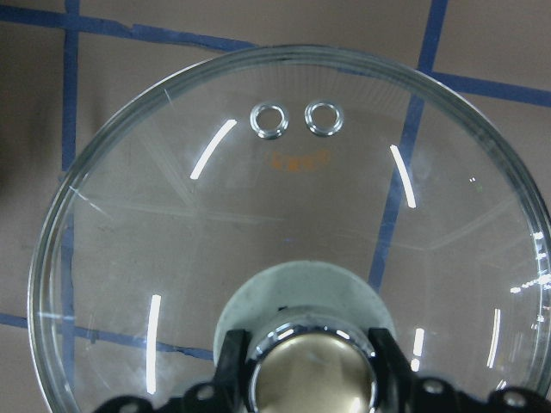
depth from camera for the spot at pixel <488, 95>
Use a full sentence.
The distance from the camera to the spot at pixel <488, 95> is 26.1 cm.
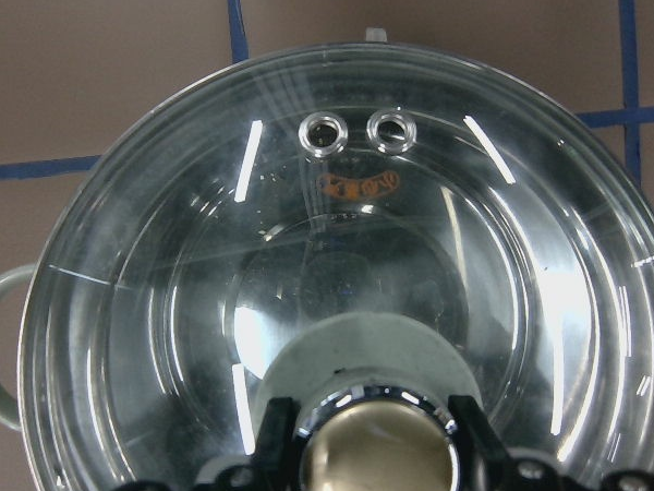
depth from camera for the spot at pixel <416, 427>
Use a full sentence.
The distance from the camera to the spot at pixel <416, 427> is 12.9 cm.
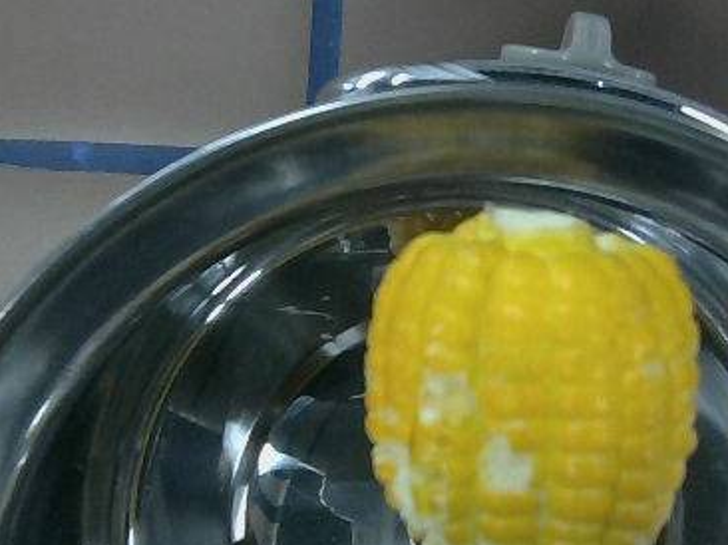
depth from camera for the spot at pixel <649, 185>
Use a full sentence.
The distance from the camera to the spot at pixel <649, 185> is 16.3 cm.
